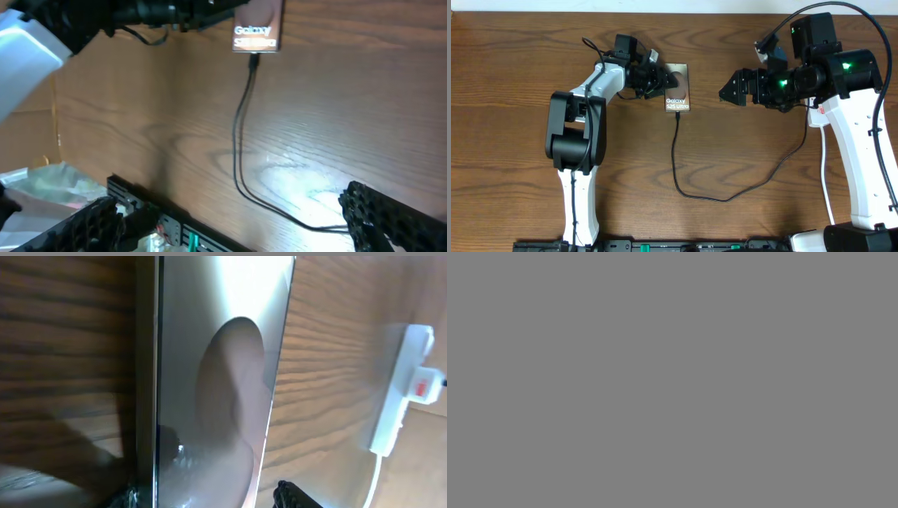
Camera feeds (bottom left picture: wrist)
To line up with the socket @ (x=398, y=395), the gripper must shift right.
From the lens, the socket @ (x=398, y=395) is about 0.392 meters away.
